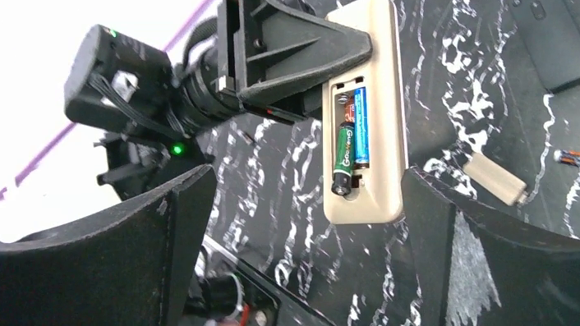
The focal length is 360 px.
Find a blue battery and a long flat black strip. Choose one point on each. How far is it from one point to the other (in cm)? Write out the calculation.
Blue battery: pixel (360, 129), depth: about 18.9 cm
Long flat black strip: pixel (547, 22), depth: about 30.4 cm
Offset across the image: about 19.6 cm
Depth offset = 30.4 - 18.9 = 11.5 cm
Total distance = sqrt(offset across the image^2 + depth offset^2) = sqrt(19.6^2 + 11.5^2) = 22.7 cm
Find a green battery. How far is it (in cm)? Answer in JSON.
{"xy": [344, 158], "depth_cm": 18.5}
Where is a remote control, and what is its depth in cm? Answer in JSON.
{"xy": [384, 112], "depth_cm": 18.6}
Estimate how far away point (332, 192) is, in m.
0.189
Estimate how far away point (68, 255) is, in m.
0.064
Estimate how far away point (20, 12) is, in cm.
57.2
